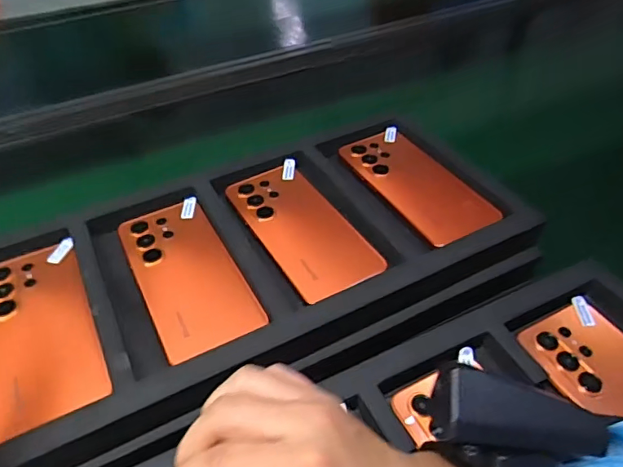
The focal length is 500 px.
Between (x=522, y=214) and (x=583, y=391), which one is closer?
(x=583, y=391)

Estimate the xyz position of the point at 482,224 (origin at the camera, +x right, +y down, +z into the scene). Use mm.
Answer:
(146, -7, 425)

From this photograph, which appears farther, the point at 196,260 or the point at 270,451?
the point at 196,260

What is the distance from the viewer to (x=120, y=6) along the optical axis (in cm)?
127.0

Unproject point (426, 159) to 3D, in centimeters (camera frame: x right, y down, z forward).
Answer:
(11.6, -7.5, 50.5)

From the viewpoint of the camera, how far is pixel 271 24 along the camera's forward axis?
5.494ft

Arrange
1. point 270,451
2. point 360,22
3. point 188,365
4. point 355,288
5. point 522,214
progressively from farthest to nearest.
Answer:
point 360,22
point 522,214
point 355,288
point 188,365
point 270,451

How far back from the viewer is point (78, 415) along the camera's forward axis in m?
0.312

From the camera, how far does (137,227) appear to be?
0.446m

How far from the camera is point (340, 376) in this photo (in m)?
0.359

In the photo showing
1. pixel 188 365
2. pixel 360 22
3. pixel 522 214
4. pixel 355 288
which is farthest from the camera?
pixel 360 22

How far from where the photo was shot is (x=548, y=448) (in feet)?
0.695

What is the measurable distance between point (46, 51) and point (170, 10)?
37.9cm

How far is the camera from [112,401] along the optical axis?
320 millimetres

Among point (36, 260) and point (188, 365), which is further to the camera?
point (36, 260)

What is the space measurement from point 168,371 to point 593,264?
1.232 ft

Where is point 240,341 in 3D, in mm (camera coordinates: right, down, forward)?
(-51, 78, 359)

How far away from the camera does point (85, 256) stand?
1.342 ft

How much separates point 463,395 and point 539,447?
38 mm

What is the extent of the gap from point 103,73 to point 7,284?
126.4cm

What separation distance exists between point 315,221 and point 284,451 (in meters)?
0.269

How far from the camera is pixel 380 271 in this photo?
398 mm

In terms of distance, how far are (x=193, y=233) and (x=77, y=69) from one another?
1285 millimetres
